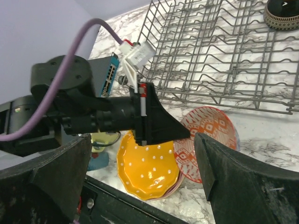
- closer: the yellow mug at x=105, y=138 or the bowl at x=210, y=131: The bowl.
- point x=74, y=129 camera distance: 26.9 centimetres.
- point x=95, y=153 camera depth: 55.3 centimetres.
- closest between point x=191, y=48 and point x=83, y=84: Point x=83, y=84.
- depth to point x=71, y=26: 86.6 centimetres.
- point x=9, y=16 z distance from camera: 67.6 centimetres.
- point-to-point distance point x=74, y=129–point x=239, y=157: 23.7 centimetres.
